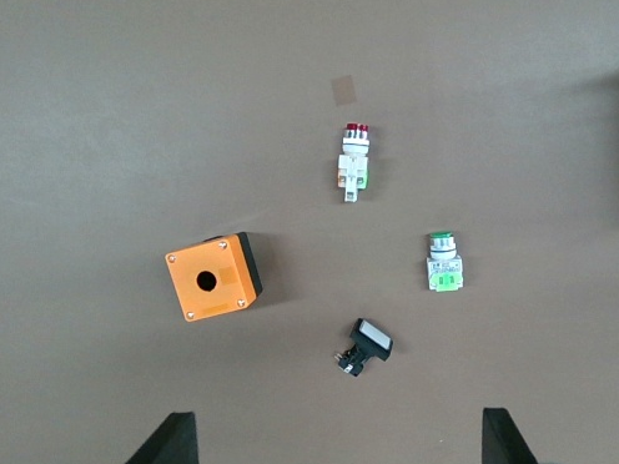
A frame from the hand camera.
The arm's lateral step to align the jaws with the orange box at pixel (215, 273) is 0.155 meters left.
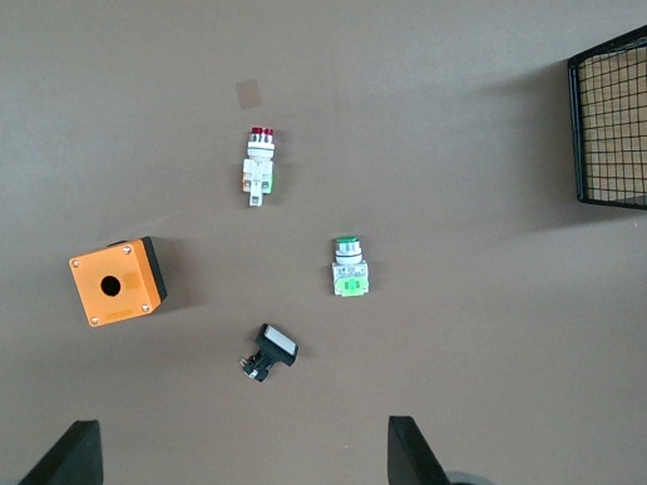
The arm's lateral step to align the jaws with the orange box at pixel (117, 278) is 0.158 meters left.
